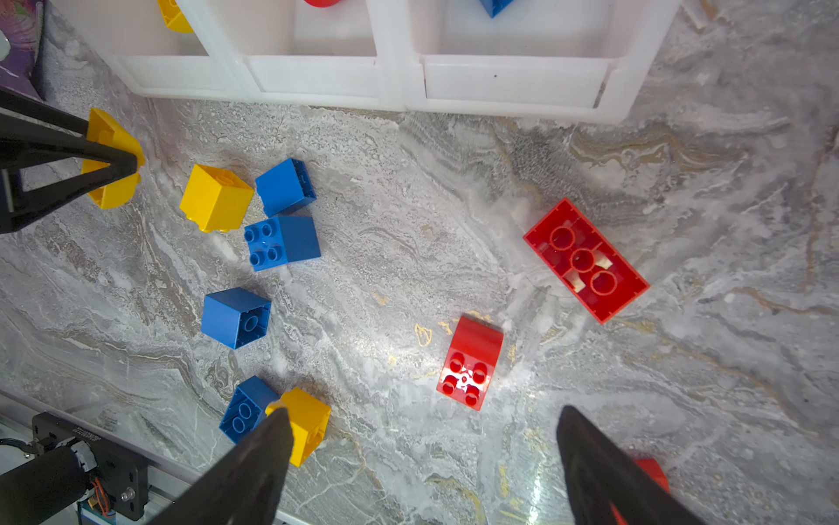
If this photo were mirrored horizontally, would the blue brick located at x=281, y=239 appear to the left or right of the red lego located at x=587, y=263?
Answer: right
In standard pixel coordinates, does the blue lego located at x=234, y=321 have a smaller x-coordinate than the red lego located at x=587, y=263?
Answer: yes
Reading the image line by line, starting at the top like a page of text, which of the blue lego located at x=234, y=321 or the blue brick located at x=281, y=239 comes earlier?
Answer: the blue brick
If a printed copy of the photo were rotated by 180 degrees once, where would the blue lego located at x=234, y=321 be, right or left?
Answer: right
